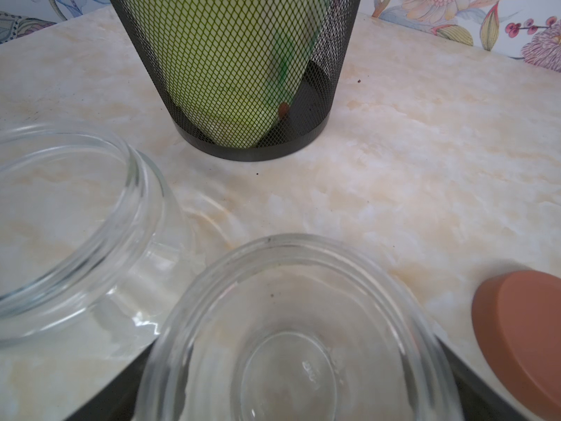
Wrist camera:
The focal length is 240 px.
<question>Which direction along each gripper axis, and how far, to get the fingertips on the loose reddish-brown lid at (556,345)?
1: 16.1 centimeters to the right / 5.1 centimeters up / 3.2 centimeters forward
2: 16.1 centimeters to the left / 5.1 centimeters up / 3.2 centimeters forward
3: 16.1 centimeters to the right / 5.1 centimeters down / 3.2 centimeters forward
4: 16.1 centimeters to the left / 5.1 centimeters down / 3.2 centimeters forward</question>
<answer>3</answer>
